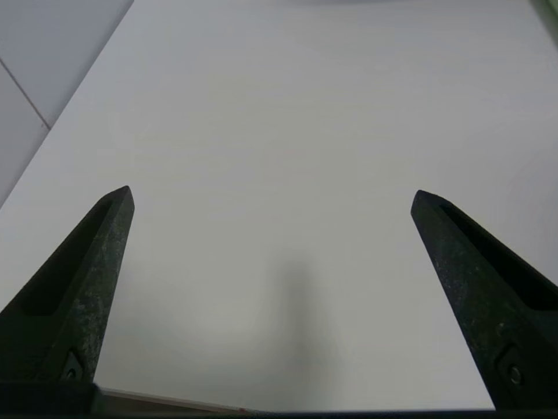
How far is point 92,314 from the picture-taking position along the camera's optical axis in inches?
3.22

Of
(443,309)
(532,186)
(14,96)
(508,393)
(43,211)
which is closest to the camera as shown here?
(508,393)

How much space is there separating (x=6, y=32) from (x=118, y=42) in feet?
0.458

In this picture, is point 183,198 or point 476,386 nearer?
point 476,386

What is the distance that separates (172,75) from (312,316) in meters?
0.268

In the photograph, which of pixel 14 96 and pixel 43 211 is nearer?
pixel 43 211

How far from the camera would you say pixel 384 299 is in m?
0.208

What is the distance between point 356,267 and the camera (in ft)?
0.722

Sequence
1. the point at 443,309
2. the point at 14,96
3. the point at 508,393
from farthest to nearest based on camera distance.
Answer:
the point at 14,96 > the point at 443,309 > the point at 508,393

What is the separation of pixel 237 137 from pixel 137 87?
132 millimetres

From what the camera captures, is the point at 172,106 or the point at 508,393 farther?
the point at 172,106

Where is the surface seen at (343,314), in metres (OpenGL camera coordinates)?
(0.034, -0.056, -0.204)

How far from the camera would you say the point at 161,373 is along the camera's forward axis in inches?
7.52

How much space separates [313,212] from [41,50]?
0.283 meters

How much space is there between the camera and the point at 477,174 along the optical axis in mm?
252

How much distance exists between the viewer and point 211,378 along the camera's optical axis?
189 millimetres

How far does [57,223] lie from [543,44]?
1.346ft

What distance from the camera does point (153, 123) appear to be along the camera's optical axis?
1.032 ft

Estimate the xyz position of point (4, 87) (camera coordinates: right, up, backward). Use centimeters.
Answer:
(-22.1, 9.9, -28.1)

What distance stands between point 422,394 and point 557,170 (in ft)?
0.554

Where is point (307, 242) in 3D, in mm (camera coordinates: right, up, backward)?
(17, -20, -232)

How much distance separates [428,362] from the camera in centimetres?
18.7

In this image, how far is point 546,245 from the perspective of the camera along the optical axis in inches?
8.66
